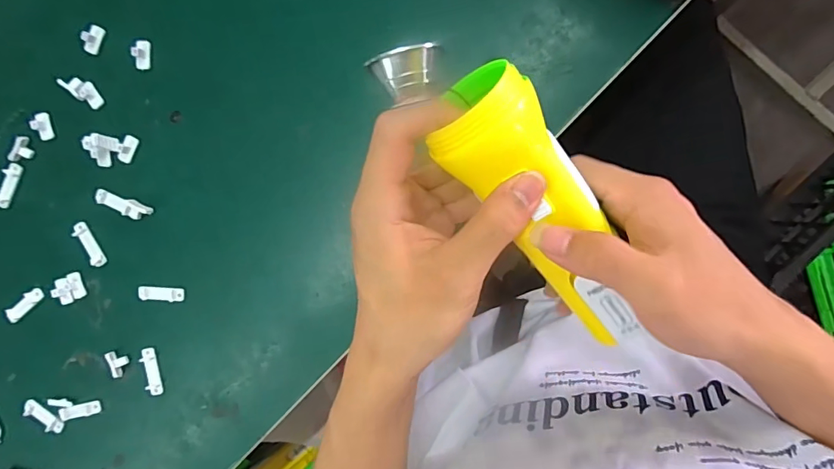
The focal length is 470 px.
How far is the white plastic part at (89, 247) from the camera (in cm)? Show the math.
Opposite edges: (75, 223), (102, 265)
Real size ≈ 3.9 cm
Size in pixels = √((102 - 75)² + (265 - 223)²) = 50 px
Depth = focal length · real size / size in pixels = 470 · 3.9 / 50 = 36.7 cm
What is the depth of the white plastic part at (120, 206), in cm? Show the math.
Opposite edges: (95, 193), (151, 214)
Real size ≈ 4.6 cm
Size in pixels = √((151 - 95)² + (214 - 193)²) = 60 px
Depth = focal length · real size / size in pixels = 470 · 4.6 / 60 = 36.0 cm
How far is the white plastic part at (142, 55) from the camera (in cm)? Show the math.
Opposite edges: (141, 39), (141, 70)
Real size ≈ 2.3 cm
Size in pixels = 70 - 39 = 31 px
Depth = focal length · real size / size in pixels = 470 · 2.3 / 31 = 34.9 cm
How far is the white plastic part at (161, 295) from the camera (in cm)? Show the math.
Opposite edges: (137, 293), (185, 295)
Real size ≈ 3.6 cm
Size in pixels = √((185 - 137)² + (295 - 293)²) = 48 px
Depth = focal length · real size / size in pixels = 470 · 3.6 / 48 = 35.2 cm
